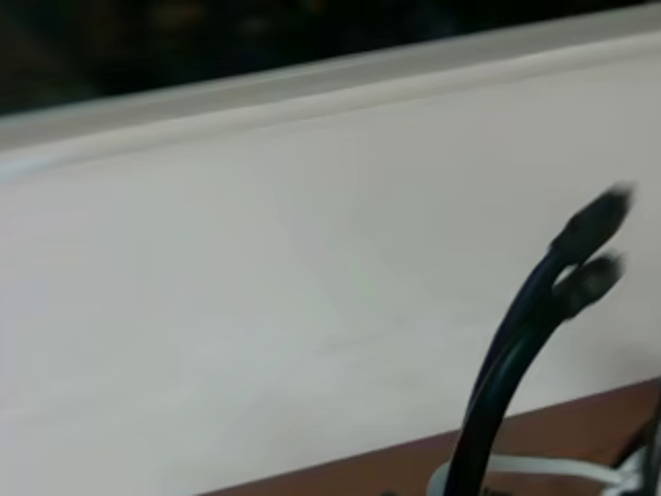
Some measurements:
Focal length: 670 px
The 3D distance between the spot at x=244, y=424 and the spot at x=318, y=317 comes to 13.7 centimeters.
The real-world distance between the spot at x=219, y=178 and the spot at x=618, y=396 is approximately 46.0 centimeters.
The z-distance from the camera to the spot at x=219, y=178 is 52.0 centimeters.
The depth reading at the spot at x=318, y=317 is 59.1 centimeters.
